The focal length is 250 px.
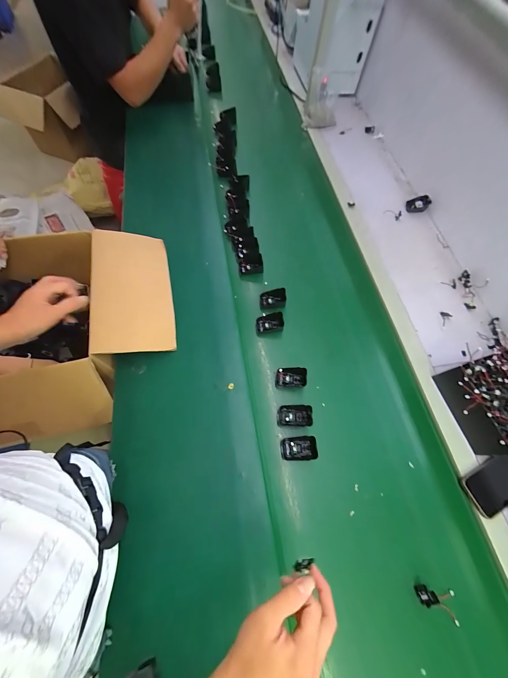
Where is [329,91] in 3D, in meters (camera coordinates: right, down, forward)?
(0.301, -0.990, 1.010)

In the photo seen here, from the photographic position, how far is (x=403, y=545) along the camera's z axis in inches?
18.71

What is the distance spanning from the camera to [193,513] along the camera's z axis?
1.660 ft

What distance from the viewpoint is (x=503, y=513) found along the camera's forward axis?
1.623 feet

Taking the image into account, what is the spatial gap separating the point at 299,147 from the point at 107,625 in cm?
148.2

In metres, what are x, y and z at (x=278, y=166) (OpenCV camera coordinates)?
(0.117, -0.812, 1.189)

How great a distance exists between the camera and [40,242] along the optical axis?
2.129 feet

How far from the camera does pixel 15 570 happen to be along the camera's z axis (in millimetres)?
228

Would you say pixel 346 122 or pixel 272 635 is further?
pixel 346 122

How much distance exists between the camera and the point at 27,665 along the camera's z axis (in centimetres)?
22.1

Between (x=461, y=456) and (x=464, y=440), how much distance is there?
0.035m

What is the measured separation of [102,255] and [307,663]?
2.777 feet

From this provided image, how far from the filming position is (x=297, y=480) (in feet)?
1.843

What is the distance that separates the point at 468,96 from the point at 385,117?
10.86 inches

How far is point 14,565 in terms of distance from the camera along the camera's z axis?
0.747ft

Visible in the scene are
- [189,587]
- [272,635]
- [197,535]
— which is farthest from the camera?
[197,535]

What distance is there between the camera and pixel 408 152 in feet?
3.751

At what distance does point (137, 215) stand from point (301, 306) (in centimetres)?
119.0

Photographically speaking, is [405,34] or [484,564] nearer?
[484,564]

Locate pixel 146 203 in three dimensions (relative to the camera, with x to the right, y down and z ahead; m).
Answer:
(-0.560, -0.709, 1.320)

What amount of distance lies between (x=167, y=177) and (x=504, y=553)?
1.625 metres

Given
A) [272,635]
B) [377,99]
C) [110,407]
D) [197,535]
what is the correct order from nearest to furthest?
[272,635], [197,535], [110,407], [377,99]
